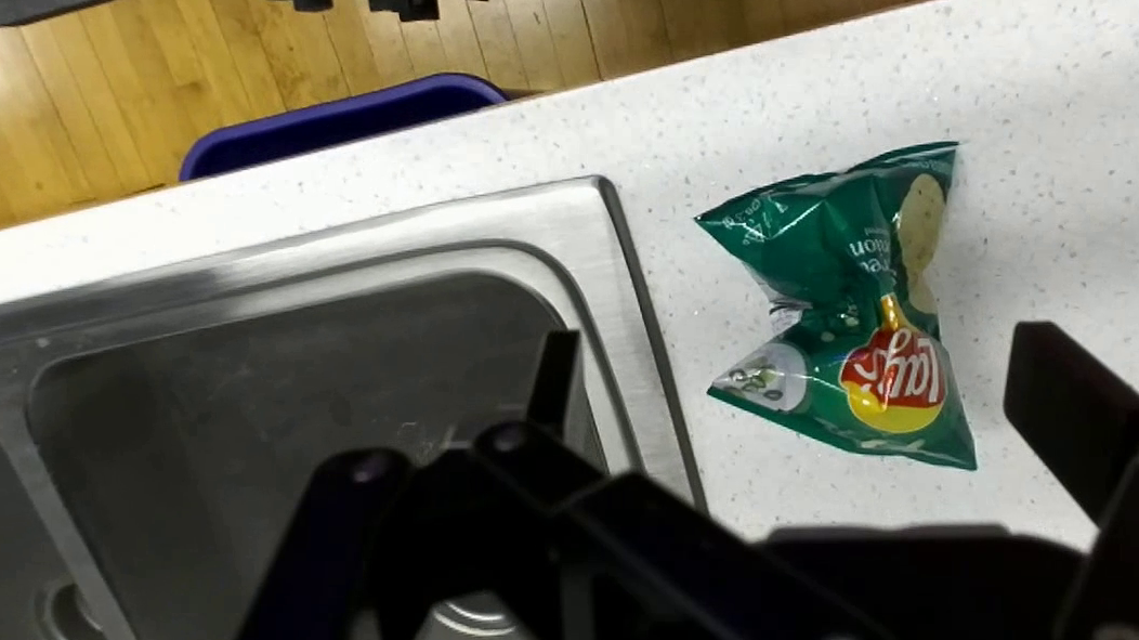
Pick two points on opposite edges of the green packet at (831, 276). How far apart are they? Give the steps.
True span ~ 11.2 cm
Opposite edges: (826, 174), (842, 447)
Span in the image = sqrt((842 - 826)**2 + (447 - 174)**2) = 273 px
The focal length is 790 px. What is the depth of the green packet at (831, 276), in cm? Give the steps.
Distance from the camera = focal length * true span / span in the image = 790 * 11.2 / 273 = 32.4 cm
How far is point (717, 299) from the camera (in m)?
0.41
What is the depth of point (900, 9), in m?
0.35
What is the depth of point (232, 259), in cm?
43.1
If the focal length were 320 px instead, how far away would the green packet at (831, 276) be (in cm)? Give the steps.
Distance from the camera = focal length * true span / span in the image = 320 * 11.2 / 273 = 13.1 cm
